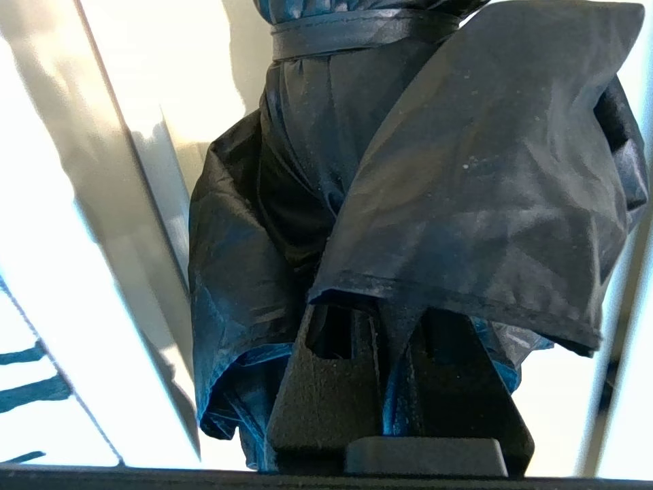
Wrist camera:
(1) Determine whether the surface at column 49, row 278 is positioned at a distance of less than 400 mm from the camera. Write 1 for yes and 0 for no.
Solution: 0
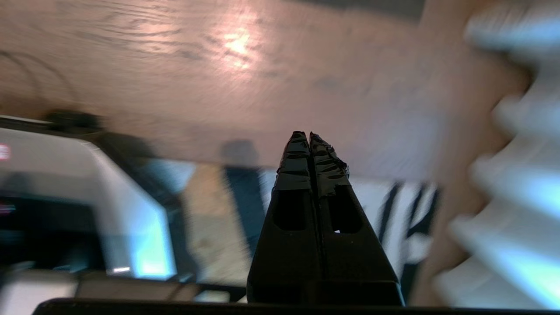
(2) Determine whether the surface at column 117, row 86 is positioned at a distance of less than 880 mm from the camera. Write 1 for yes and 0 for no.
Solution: 1
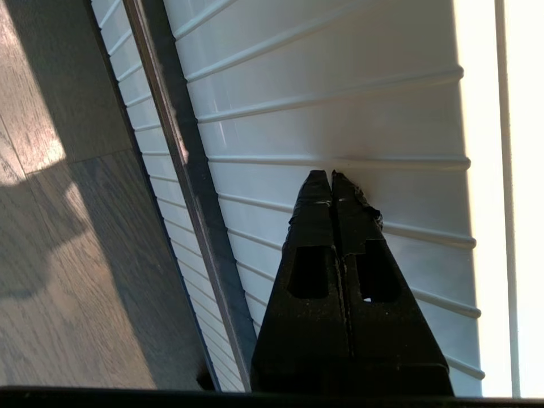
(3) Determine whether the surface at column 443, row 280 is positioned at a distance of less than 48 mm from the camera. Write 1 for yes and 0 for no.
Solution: 0
